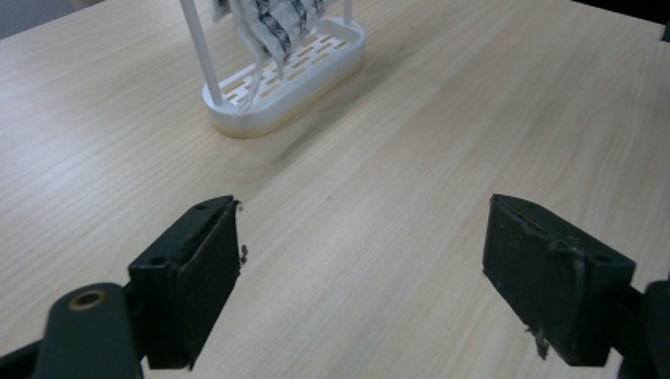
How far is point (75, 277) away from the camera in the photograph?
0.198m

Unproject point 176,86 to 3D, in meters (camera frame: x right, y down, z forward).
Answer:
(-0.145, -0.095, 0.311)

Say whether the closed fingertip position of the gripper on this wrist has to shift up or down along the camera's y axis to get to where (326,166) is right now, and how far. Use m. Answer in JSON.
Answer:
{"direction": "up", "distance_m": 0.024}

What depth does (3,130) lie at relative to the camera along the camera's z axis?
0.903 ft

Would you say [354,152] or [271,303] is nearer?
[271,303]

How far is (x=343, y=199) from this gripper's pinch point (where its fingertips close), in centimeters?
11.8

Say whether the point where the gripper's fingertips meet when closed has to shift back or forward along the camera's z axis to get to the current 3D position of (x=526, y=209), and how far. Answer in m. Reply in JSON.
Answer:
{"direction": "back", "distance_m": 0.028}

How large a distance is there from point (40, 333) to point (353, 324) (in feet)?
0.540

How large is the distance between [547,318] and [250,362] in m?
0.145

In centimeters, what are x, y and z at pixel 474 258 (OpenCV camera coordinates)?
(8.4, 4.1, 20.5)

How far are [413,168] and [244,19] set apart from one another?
0.480ft

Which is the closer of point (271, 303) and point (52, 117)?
point (271, 303)

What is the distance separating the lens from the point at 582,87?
306 millimetres

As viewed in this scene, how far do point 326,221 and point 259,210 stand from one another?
4.5cm

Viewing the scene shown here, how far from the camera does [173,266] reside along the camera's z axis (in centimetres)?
6.5

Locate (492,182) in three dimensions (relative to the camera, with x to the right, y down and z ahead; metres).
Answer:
(0.110, -0.005, 0.240)

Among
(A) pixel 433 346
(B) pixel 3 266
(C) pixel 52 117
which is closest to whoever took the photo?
(A) pixel 433 346

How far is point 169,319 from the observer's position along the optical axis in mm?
66

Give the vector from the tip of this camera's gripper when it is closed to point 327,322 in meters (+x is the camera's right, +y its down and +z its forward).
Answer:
(-0.013, 0.063, 0.069)

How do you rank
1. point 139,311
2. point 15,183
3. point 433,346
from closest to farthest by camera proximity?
point 139,311 < point 433,346 < point 15,183

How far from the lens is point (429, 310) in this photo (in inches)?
7.33

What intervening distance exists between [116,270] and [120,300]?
0.169m

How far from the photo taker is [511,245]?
84 mm

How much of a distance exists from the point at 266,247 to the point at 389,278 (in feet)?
0.250

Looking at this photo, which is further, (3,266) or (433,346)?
(3,266)

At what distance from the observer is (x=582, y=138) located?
10.52 inches

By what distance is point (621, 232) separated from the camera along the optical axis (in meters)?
0.215
